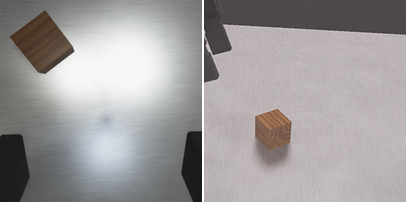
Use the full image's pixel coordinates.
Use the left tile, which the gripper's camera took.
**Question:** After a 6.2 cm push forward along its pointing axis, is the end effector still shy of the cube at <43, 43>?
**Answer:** yes

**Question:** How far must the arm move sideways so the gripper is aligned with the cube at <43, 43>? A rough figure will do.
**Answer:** 5 cm to the left

